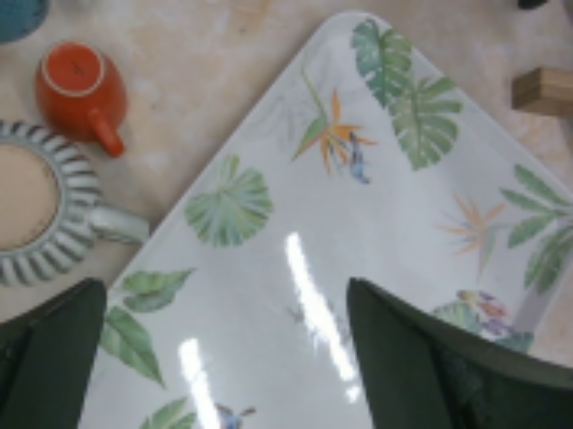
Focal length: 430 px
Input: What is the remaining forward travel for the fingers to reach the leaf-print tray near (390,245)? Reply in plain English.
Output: Roughly 5.5 inches.
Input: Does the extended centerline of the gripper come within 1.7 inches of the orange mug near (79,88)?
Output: No.
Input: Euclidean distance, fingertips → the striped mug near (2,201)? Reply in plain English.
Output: Close to 5.9 inches.
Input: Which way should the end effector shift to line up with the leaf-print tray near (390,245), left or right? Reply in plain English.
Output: Right.
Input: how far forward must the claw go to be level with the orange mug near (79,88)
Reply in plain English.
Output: The orange mug near (79,88): 6.3 inches.
